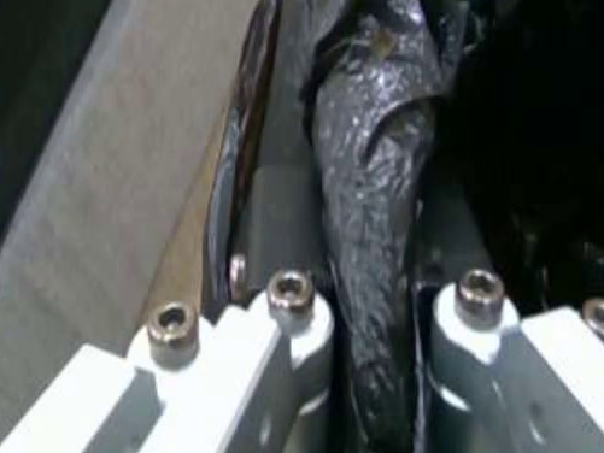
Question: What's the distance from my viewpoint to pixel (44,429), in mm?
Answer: 75 millimetres.

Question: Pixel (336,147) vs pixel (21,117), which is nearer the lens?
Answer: Pixel (336,147).

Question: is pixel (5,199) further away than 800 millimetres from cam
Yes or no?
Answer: No.

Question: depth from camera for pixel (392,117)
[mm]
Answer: 104 millimetres.

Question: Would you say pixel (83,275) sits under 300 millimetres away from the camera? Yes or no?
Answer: No.

